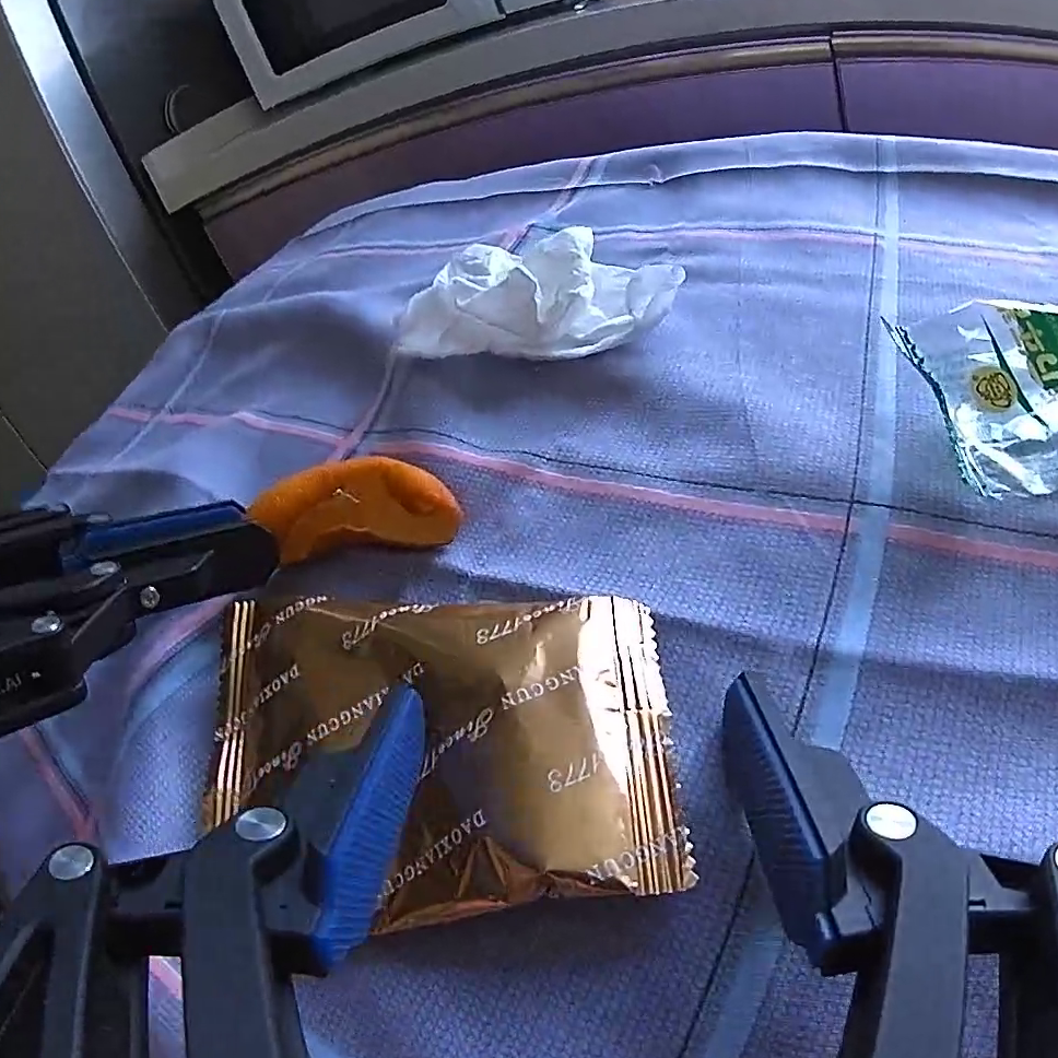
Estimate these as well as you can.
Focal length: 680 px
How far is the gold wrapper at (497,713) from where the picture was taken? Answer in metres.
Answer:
Maybe 0.119m.
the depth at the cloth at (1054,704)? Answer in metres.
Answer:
Roughly 0.099m.
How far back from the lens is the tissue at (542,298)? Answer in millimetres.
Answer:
The tissue at (542,298) sits about 206mm away.
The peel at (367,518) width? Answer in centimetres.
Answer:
I'd put it at 2.3cm.
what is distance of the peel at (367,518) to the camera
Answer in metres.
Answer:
Roughly 0.172m from the viewpoint.
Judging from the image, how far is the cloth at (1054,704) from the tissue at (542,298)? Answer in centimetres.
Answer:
Around 18.1cm.
